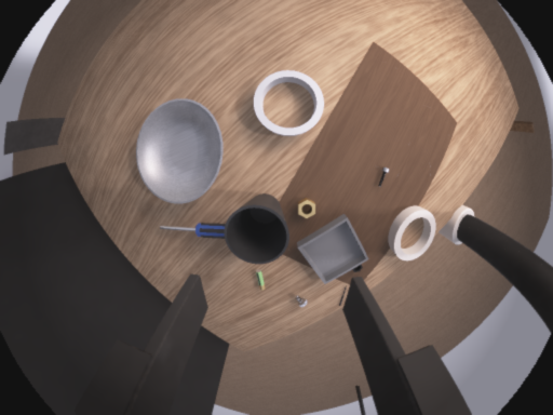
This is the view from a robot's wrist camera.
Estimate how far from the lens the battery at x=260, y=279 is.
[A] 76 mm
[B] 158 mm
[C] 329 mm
C

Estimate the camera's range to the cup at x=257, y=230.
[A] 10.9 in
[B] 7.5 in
A

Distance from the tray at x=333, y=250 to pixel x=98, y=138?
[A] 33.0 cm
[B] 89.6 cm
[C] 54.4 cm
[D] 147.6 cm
C

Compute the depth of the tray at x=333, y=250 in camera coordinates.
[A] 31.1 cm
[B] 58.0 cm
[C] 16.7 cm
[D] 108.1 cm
A

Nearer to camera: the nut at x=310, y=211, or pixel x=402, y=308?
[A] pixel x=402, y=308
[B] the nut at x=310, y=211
B

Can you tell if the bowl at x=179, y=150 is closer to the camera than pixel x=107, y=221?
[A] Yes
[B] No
A

